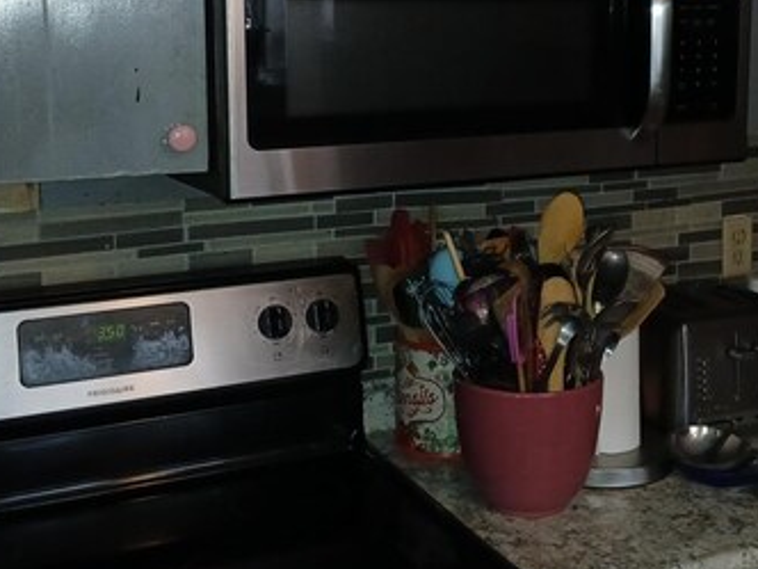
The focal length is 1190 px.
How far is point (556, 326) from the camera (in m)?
1.38
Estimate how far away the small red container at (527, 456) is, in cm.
138.1
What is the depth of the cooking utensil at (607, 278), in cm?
143.0
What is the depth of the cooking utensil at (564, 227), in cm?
150.6
